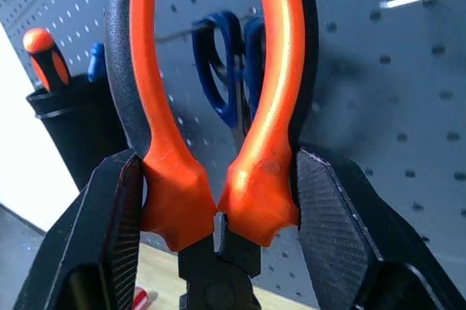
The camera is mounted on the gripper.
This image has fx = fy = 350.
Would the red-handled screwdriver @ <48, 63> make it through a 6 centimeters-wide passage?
Yep.
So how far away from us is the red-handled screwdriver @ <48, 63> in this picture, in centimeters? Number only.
29.3
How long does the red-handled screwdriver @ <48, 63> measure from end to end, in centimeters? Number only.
5.5
